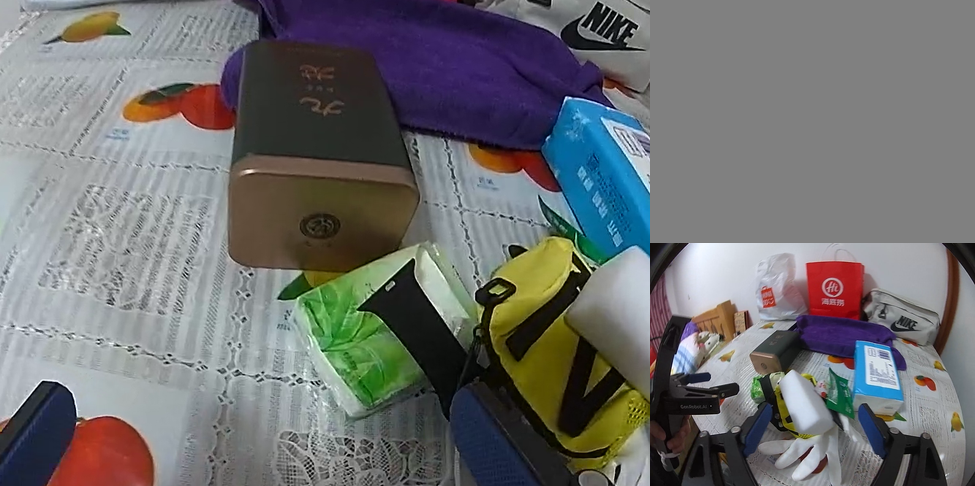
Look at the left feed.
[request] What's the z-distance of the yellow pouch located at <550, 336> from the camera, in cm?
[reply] 16.9 cm.
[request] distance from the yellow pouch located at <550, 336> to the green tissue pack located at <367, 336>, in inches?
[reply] 3.4 in.
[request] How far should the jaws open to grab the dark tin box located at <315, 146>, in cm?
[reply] 7.6 cm.
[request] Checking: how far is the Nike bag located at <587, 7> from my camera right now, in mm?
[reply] 367 mm.
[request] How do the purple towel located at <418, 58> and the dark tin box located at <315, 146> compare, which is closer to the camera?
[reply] The dark tin box.
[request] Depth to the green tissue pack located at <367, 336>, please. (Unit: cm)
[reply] 17.1 cm.
